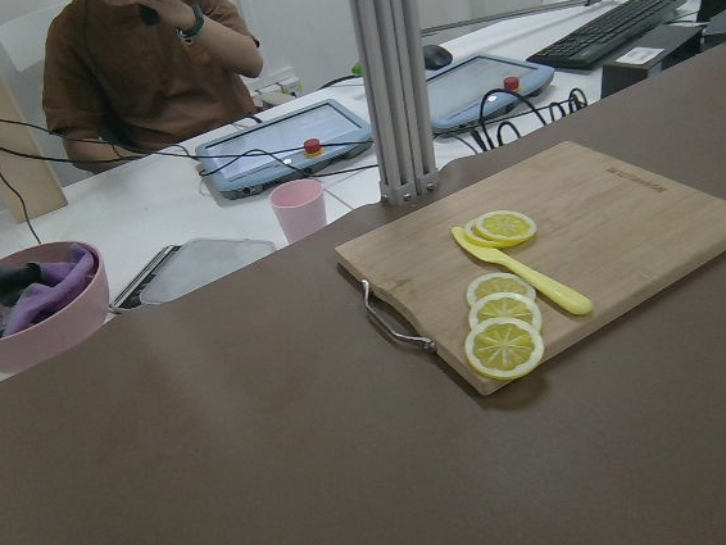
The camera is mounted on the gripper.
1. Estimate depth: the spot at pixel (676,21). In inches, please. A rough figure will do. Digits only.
52
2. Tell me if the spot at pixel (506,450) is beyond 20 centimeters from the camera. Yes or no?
yes
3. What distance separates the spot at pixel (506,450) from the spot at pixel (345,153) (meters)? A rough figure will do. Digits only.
0.71
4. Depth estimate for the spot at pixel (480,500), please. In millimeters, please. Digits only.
388
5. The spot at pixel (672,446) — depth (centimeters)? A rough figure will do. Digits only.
40
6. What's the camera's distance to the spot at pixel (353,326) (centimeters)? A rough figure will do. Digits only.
54
